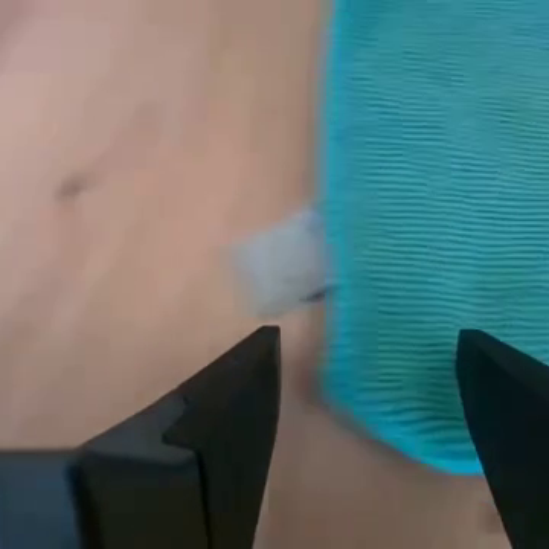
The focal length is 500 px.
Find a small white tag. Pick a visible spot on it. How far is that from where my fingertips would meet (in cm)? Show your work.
Where the fingertips would meet: pixel (378, 360), depth ~ 10.9 cm
Small white tag: pixel (281, 260), depth ~ 11.7 cm
Forward = object depth - fingertip depth = 11.7 - 10.9 = 0.8 cm
Right of the fingertips ~ -2.2 cm
Down from the fingertips ~ -2.2 cm
Distance = sqrt(forward**2 + right**2 + down**2) = sqrt(0.8**2 + (-2.2)**2 + (-2.2)**2) = 3.2 cm
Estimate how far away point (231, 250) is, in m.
0.115
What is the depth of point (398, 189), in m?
0.127
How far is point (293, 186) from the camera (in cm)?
12.3
